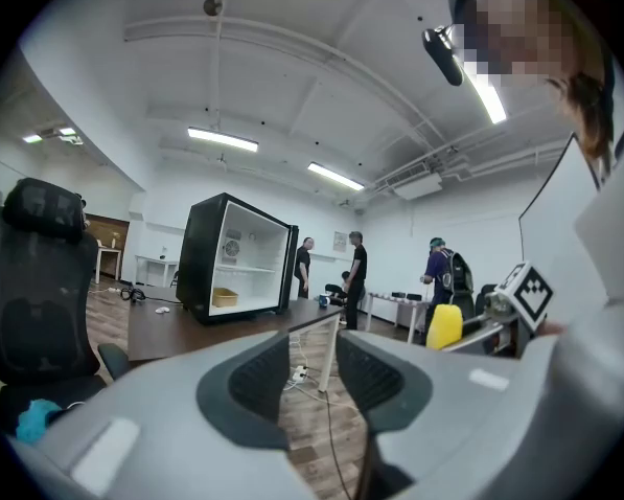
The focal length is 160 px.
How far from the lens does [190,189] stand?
308.3 centimetres

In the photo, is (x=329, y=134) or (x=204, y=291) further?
(x=329, y=134)

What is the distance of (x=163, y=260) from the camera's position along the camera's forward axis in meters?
2.563

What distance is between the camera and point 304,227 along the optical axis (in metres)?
4.331

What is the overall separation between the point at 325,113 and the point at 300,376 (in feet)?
11.809

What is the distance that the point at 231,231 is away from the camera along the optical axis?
2.571 feet

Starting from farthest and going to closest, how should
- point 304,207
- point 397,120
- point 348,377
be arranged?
point 304,207, point 397,120, point 348,377

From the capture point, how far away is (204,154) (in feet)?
9.670

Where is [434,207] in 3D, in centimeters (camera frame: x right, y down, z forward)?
(271.4, -95.3, 294.3)

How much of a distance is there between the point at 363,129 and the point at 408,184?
54.39 inches

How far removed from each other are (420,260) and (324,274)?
2.516 m

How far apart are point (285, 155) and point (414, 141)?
105.13 inches

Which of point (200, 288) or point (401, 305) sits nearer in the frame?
point (200, 288)

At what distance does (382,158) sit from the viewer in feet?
9.738

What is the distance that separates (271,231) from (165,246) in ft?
11.742

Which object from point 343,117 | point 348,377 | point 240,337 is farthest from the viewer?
point 343,117

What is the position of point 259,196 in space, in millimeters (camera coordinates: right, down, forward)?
(-1343, -1394, 3841)

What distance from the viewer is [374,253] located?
4.311 m

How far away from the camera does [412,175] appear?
99.68 inches

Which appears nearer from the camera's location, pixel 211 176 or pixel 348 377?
pixel 348 377

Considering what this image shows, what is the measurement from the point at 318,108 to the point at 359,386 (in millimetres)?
3131

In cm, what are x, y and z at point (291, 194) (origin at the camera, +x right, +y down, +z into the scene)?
(-57.9, -156.0, 423.1)

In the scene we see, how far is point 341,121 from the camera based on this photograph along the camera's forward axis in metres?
2.291
